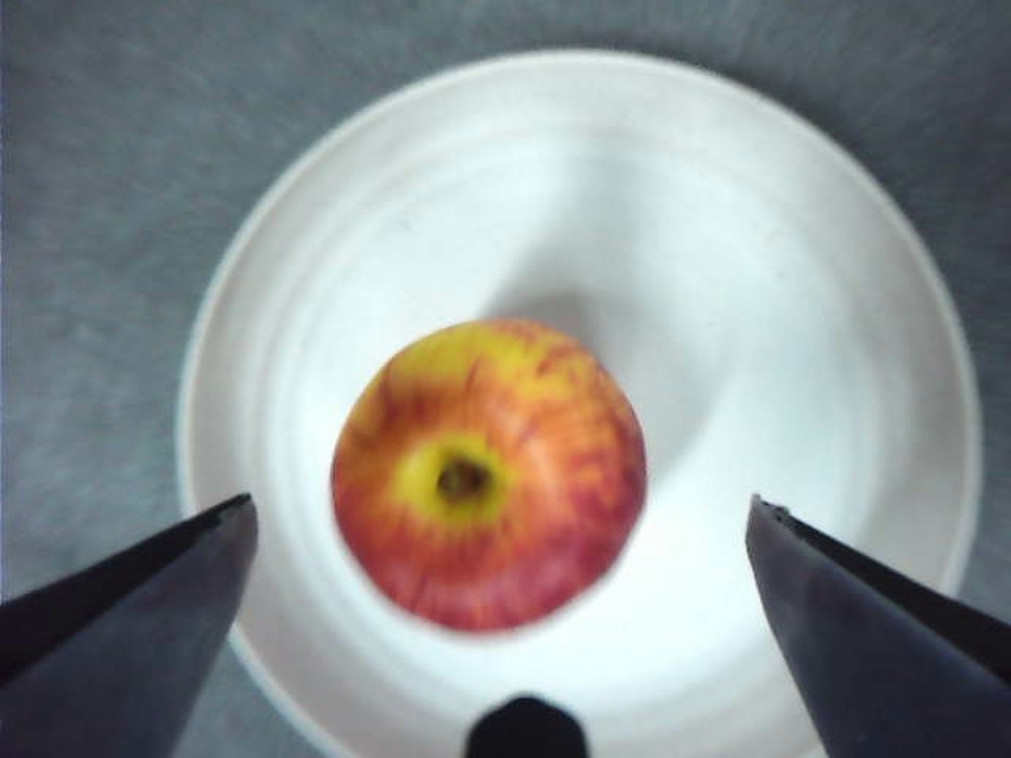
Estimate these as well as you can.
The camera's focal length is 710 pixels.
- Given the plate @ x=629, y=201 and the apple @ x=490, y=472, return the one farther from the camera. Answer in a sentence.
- The plate is further.
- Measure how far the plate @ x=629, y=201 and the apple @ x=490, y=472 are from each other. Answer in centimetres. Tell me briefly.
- About 9.6 cm.
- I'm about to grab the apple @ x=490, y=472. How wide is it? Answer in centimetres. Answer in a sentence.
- That'd be about 6.6 cm.
